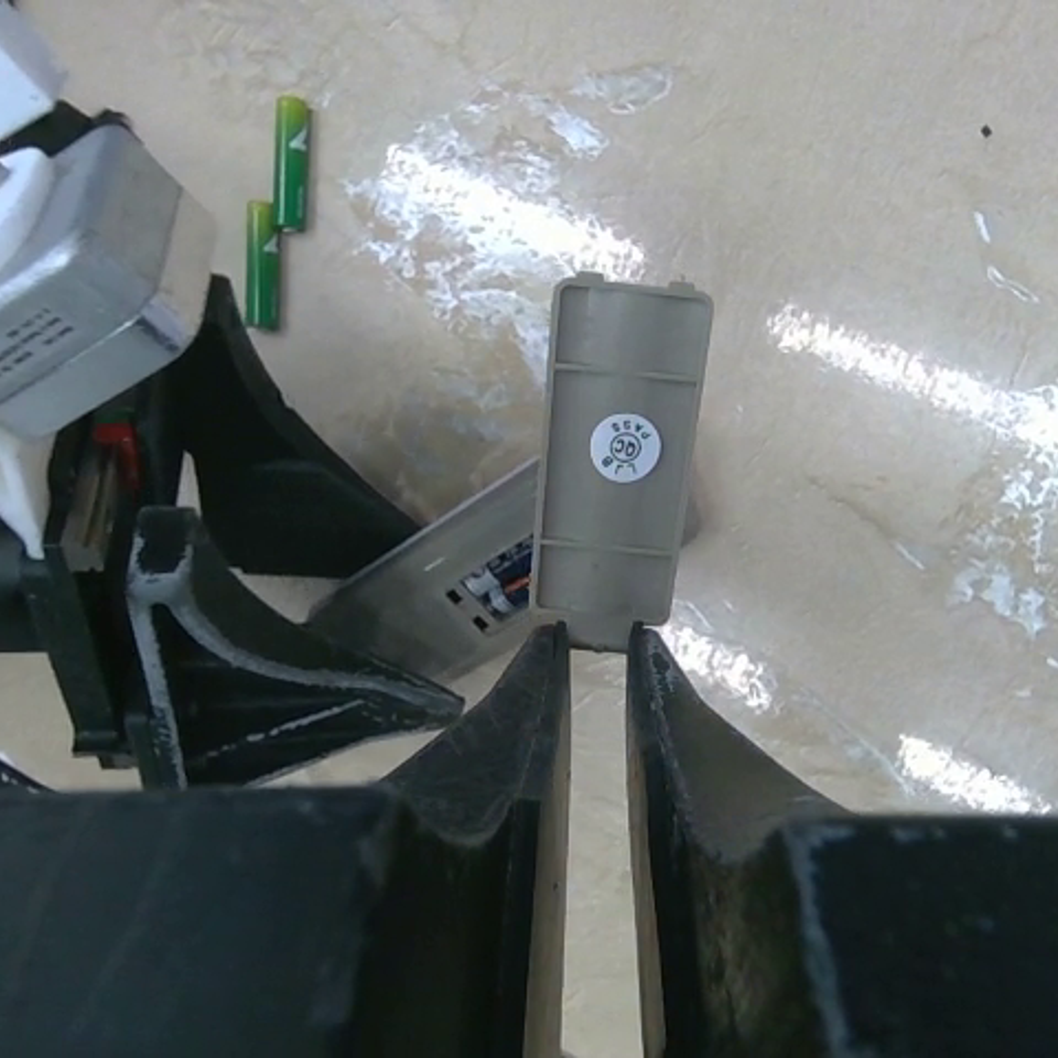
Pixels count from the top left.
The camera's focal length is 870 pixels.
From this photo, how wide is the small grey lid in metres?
0.023 m
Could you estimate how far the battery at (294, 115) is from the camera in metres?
0.290 m
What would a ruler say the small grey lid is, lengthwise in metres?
0.060 m
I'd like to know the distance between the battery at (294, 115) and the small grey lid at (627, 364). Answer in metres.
0.226 m
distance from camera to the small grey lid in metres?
0.130 m
